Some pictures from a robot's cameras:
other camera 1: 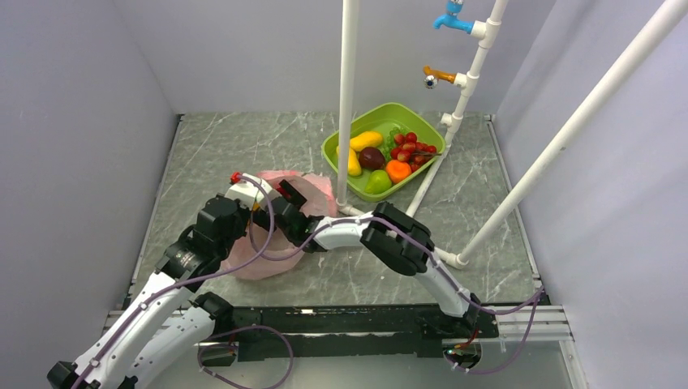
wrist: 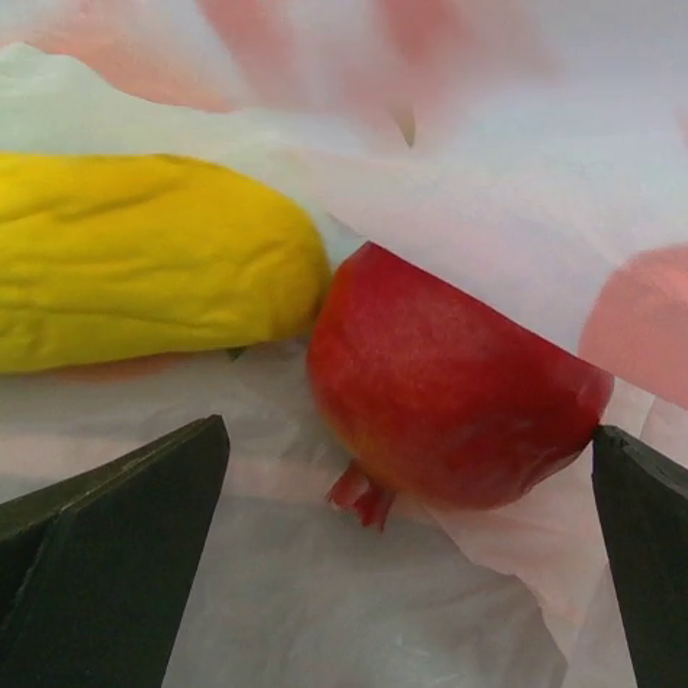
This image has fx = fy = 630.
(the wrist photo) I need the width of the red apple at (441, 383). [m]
~0.060 meters
